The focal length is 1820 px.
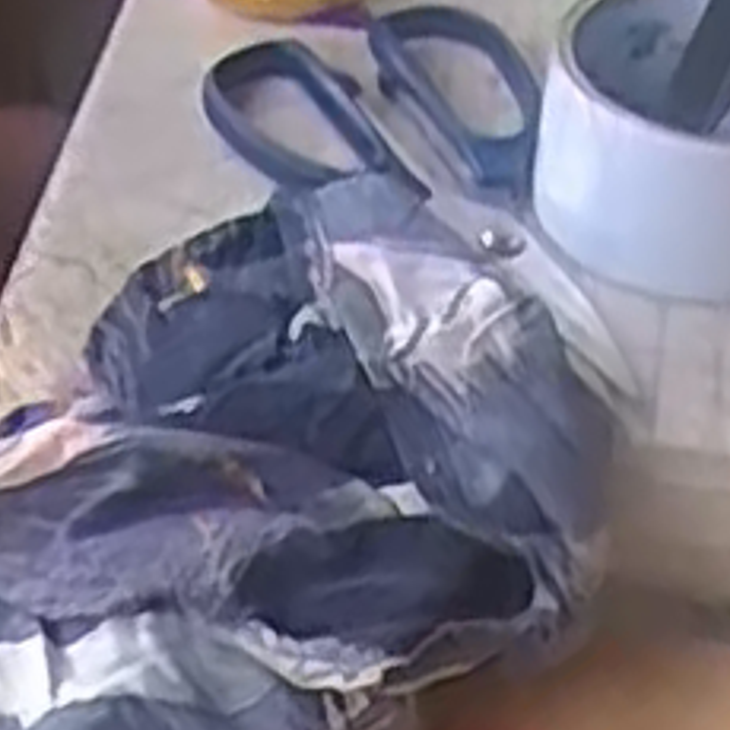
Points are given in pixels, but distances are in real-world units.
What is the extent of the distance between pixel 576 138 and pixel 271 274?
0.089m

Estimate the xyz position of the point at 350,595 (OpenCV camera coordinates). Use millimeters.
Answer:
(-3, 48, 374)

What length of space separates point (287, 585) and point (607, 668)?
0.087 metres

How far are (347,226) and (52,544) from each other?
0.104 m

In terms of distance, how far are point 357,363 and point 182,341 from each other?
4.7 cm

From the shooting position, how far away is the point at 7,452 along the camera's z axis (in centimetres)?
39.9

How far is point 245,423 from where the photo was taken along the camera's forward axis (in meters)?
0.393

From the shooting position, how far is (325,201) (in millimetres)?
443

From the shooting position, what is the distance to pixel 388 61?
531 mm

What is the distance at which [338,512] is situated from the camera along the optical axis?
0.386 m

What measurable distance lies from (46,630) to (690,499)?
0.495 ft

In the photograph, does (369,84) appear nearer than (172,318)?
No

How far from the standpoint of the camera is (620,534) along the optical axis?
434mm

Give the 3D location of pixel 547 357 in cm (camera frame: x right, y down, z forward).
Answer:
(4.1, -0.2, 40.5)

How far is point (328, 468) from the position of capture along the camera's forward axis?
39.0 cm

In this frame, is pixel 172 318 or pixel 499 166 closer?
pixel 172 318

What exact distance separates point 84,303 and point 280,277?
2.33 inches

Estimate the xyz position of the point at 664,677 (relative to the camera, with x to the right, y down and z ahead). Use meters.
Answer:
(0.069, 0.072, 0.413)

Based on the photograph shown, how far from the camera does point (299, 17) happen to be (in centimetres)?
55.7

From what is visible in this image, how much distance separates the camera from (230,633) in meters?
0.362
